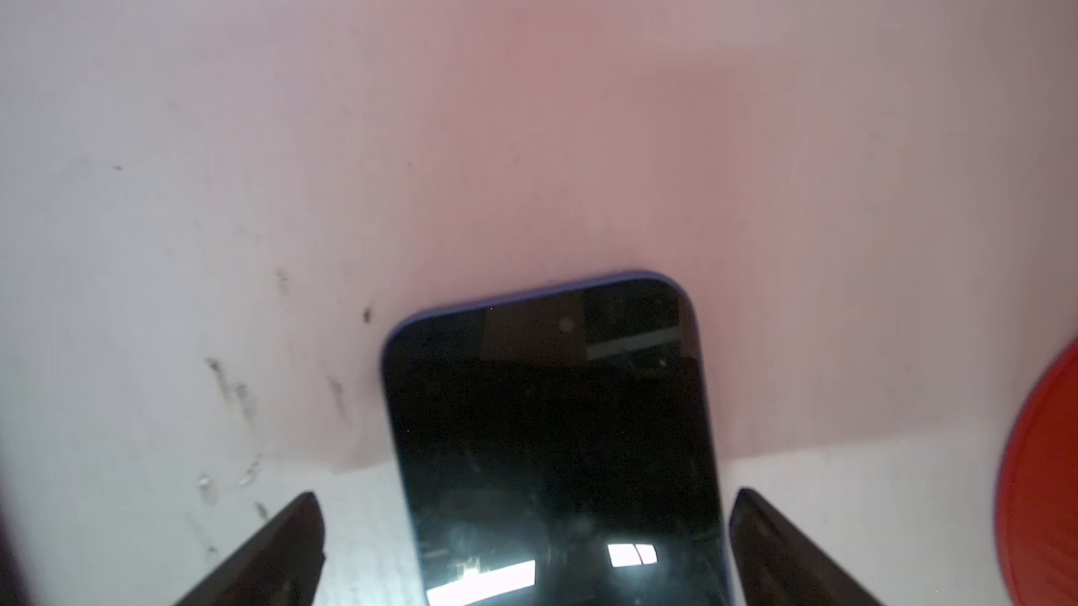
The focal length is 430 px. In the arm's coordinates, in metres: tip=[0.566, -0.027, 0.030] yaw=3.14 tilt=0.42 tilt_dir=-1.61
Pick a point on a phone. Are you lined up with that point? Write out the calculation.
Phone: at (545, 394)
Going straight down, the gripper lands at: (532, 484)
Offset right in the picture ≈ 0.004 m
Offset up in the picture ≈ 0.021 m
Picture right, in the arm's axes = (cos(yaw), sin(yaw)) = (cos(3.14), sin(3.14)) = (-1.000, 0.002)
Picture up, in the arm's axes = (-sin(yaw), cos(yaw)) = (-0.002, -1.000)
Move = offset right * picture right + offset up * picture up = 0.004 * (-1.000, 0.002) + 0.021 * (-0.002, -1.000) = (-0.004, -0.021) m
New position = tip + move = (0.566, -0.027) + (-0.004, -0.021) = (0.562, -0.048) m
Distance to move = sqrt((-0.004)^2 + (-0.021)^2) = 0.021 m
Lined up (within 0.02 m)? 0.021 >= 0.02, so no
